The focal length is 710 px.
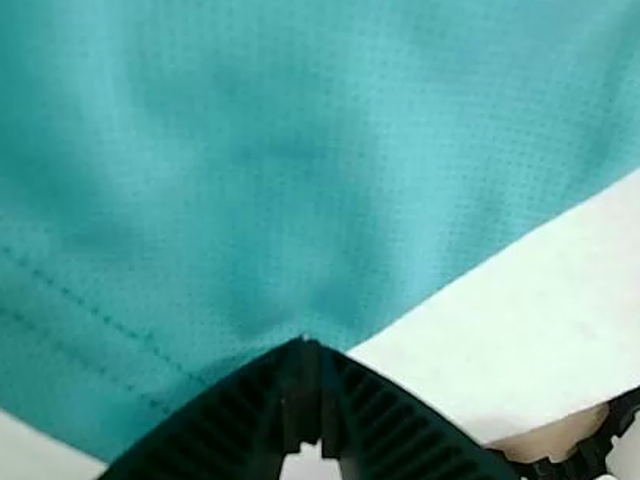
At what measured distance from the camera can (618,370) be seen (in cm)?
18.5

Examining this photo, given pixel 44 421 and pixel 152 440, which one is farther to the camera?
pixel 44 421

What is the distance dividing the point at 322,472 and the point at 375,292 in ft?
0.222

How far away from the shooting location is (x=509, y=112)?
0.117m

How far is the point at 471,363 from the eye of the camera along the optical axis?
165mm

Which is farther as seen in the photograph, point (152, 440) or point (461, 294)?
point (461, 294)

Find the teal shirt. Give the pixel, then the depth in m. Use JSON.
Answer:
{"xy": [325, 88], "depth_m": 0.106}

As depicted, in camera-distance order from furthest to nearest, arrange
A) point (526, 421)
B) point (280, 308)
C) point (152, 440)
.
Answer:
point (526, 421) → point (280, 308) → point (152, 440)

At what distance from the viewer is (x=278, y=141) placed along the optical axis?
11.1cm

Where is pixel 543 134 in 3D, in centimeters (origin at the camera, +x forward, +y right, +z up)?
(12.1, 3.9, 1.8)

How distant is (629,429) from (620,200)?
97mm

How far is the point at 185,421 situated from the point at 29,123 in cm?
4.8

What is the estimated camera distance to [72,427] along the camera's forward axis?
13.4 cm

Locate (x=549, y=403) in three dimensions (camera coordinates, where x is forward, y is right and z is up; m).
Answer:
(0.188, 0.062, -0.044)

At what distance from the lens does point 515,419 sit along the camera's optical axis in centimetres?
18.9

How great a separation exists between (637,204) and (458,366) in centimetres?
5.4

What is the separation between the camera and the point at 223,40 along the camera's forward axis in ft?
0.330

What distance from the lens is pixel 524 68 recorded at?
0.370ft
